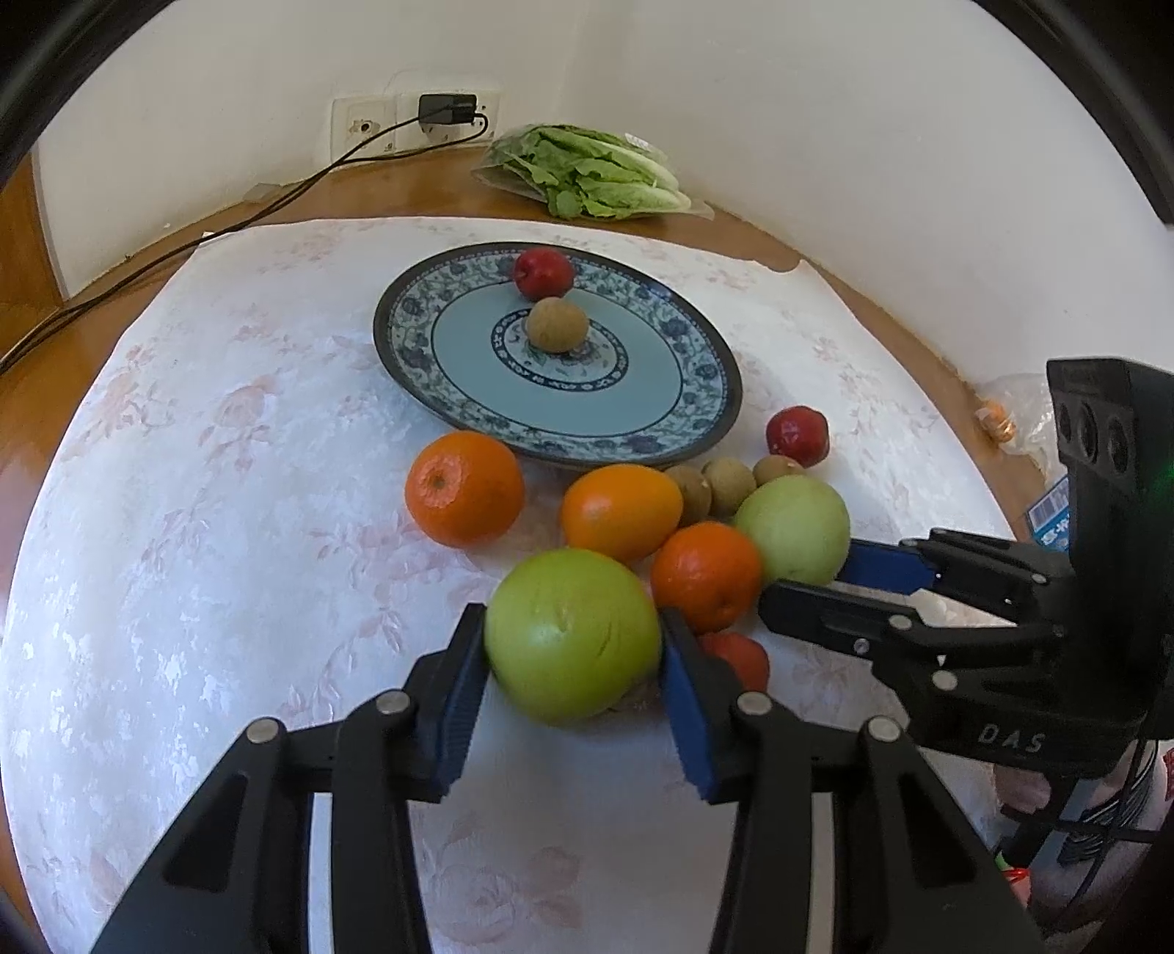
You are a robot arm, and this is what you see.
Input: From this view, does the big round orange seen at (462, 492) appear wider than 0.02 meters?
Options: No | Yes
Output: Yes
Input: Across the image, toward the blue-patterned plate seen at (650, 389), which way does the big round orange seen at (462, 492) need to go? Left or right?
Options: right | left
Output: right
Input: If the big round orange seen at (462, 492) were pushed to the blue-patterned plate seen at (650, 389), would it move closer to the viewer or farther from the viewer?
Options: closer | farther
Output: farther
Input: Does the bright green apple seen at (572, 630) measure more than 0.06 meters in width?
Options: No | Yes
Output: No
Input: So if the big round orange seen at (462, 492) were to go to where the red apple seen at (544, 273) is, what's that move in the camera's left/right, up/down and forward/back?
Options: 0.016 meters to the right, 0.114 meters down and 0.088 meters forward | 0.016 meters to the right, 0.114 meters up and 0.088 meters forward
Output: 0.016 meters to the right, 0.114 meters up and 0.088 meters forward
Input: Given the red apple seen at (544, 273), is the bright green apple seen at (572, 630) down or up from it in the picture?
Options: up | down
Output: down
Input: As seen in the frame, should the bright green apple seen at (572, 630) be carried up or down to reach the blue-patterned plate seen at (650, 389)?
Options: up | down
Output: up
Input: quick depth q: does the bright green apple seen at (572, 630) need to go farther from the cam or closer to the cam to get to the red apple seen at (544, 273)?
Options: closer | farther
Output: farther
